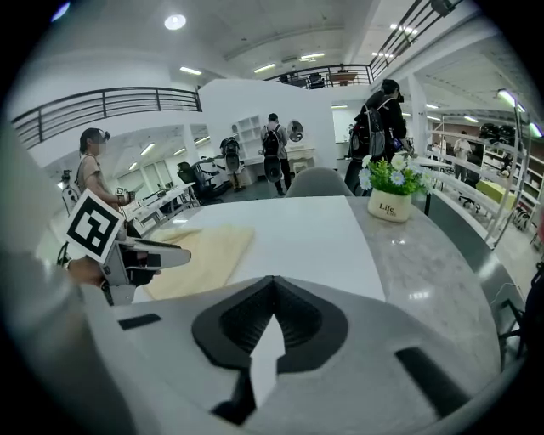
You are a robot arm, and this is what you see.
<question>Estimate the true distance between the point at (x=364, y=112) and the pants at (x=205, y=254). Use millimeters. No need to be exact.</question>
<answer>1345 mm</answer>
<question>Please report the distance between the lens and the pants at (x=205, y=254). Use millimeters. No need to be exact.</question>
<answer>331 mm</answer>
<question>which one closer to camera, the point at (x=325, y=282) or the point at (x=204, y=125)?</question>
<answer>The point at (x=325, y=282)</answer>
<question>How far does the camera sit from the point at (x=380, y=245), in millimeters? No need to be exact.</question>
<answer>236 mm</answer>
<question>Tell me the distance from the viewpoint to the point at (x=297, y=321). Use millimeters. No need to be exact.</question>
<answer>71 mm</answer>
<question>Which is at a greater distance from the camera, the point at (x=354, y=178) or the point at (x=364, y=112)?</question>
<answer>The point at (x=354, y=178)</answer>
<question>how far is the point at (x=354, y=178) from the point at (x=217, y=305) in real life
Use millimeters. No need to be exact.</question>
<answer>1337 mm</answer>
<question>Depth of the point at (x=217, y=305) from the viewer, in millimeters? No need to be exact.</question>
<answer>62 mm</answer>
